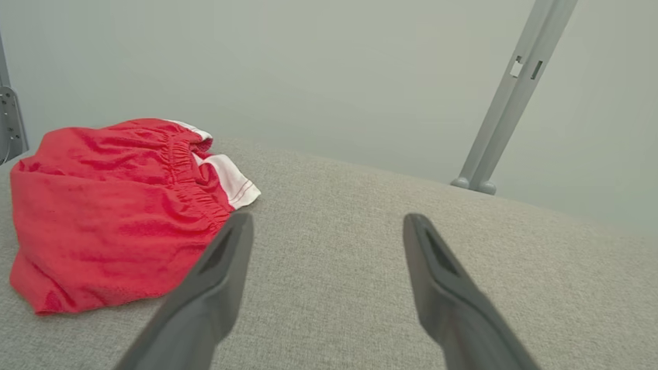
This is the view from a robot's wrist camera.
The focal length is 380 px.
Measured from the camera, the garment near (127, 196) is 9.7 inches away.
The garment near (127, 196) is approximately 6.5 inches in width.
